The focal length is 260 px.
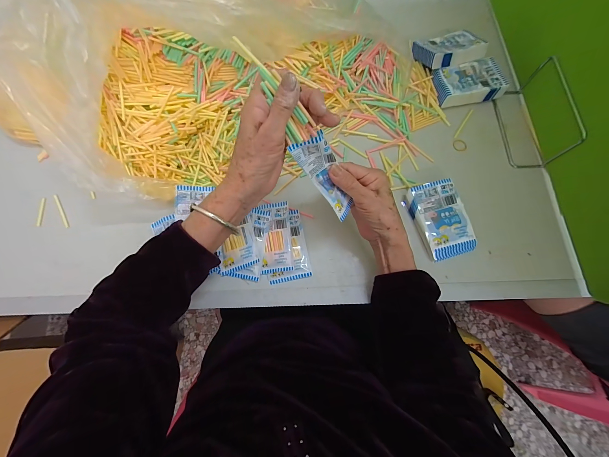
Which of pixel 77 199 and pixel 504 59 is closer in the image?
pixel 77 199

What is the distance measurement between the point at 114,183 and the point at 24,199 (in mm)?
215

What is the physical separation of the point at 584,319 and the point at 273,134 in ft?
2.01

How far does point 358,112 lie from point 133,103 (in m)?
0.36

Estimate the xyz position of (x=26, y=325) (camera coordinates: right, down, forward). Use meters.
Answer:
(-0.442, 0.154, 0.408)

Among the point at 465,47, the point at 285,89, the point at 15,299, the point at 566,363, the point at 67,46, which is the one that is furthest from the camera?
the point at 566,363

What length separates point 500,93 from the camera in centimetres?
43.0

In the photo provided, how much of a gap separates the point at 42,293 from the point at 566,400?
1179mm

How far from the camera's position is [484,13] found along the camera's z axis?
49.8 centimetres

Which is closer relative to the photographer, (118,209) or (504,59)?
(118,209)

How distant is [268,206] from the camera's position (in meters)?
0.39

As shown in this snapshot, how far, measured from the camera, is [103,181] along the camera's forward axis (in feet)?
1.07

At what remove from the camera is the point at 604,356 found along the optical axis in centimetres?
45.0

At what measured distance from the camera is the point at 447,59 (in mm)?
432

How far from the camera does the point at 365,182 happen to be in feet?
1.03

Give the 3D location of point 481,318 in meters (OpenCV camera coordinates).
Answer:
(0.573, 0.293, 0.831)

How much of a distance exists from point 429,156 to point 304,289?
297 millimetres

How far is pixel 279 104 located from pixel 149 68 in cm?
30.2

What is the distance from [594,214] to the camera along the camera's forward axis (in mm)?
354

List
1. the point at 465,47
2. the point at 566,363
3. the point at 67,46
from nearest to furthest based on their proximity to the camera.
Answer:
1. the point at 67,46
2. the point at 465,47
3. the point at 566,363

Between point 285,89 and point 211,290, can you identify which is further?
point 211,290

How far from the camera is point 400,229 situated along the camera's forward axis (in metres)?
0.31

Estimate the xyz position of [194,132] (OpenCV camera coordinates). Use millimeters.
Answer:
(-174, -151, 404)
